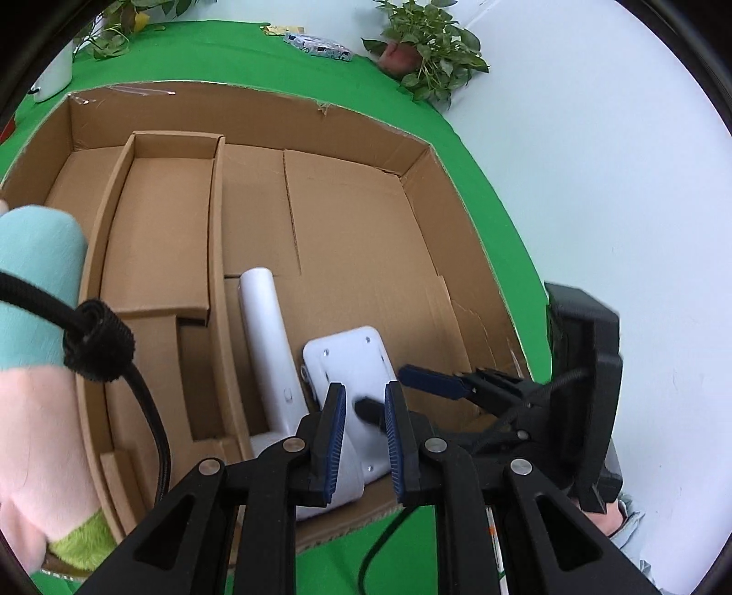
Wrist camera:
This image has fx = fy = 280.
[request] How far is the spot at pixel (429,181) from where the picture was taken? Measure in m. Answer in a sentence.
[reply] The spot at pixel (429,181) is at a depth of 0.348 m.
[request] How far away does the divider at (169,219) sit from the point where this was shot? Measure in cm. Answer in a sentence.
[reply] Relative to the camera, the divider at (169,219) sits at a depth of 14.5 cm.
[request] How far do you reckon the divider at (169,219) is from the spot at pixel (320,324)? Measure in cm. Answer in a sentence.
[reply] The vector from the divider at (169,219) to the spot at pixel (320,324) has a length of 14.4 cm.
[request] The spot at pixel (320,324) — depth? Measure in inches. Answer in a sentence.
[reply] From the viewpoint of this photo, the spot at pixel (320,324) is 9.1 in away.
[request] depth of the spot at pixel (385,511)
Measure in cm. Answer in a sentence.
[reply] Seen from the camera, the spot at pixel (385,511) lies at a depth of 14.9 cm.
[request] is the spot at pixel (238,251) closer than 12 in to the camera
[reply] yes
